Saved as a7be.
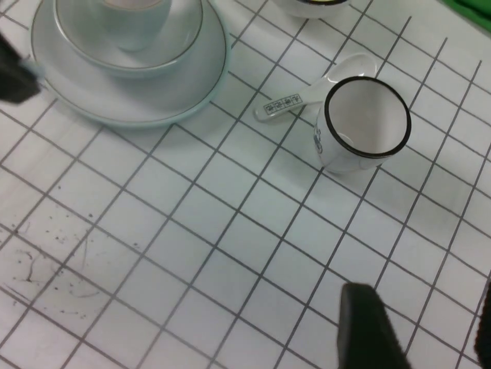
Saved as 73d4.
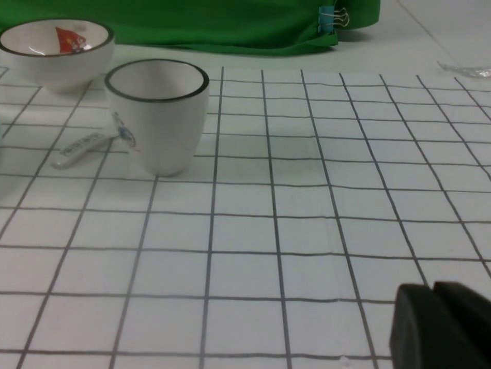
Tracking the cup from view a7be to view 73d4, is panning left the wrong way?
no

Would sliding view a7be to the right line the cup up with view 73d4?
no

